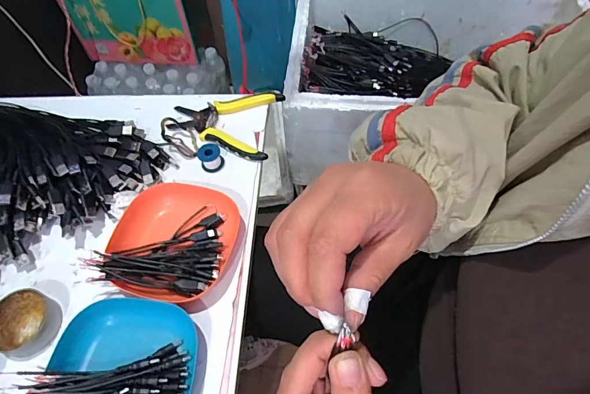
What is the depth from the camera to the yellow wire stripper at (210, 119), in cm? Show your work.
Opposite edges: (162, 126), (268, 156)
True size across the line of sight ≈ 15.6 cm
Size in the image = sqrt((268 - 162)^2 + (156 - 126)^2) = 110 px
Focal length ≈ 390 px
Depth = focal length * true size / size in the image = 390 * 15.6 / 110 = 55.3 cm
